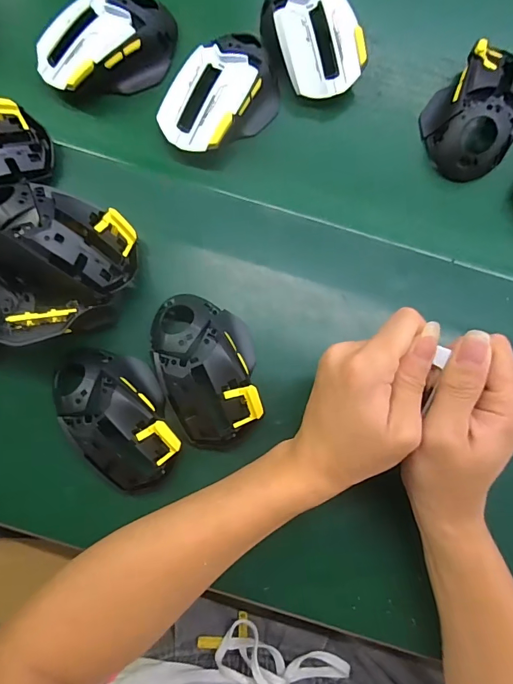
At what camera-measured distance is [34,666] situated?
0.719 ft

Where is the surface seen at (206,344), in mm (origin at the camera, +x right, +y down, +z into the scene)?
(-37, 3, 299)

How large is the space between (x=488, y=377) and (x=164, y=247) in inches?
9.77

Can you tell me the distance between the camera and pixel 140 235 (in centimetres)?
33.7

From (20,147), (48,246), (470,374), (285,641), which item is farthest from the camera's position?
(285,641)

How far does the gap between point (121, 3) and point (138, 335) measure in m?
0.259

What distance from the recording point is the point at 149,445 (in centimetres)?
29.3

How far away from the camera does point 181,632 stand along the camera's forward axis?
1.185 feet

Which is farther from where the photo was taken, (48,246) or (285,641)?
(285,641)

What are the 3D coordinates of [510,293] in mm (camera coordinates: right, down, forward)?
(206, -38, 347)

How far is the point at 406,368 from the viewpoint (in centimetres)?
23.8

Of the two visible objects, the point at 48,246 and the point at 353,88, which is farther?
the point at 353,88

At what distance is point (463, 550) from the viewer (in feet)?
0.818

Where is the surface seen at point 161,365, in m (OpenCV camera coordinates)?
(-0.070, 0.018, 0.300)

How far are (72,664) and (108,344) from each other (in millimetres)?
210

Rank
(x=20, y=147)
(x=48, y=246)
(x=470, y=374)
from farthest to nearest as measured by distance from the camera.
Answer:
(x=20, y=147) > (x=48, y=246) > (x=470, y=374)

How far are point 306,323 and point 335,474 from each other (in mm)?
131

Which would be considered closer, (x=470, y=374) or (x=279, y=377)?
(x=470, y=374)

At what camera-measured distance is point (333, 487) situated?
248mm

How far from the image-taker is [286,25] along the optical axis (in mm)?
355

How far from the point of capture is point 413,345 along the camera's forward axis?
237mm

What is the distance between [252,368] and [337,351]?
0.296 feet
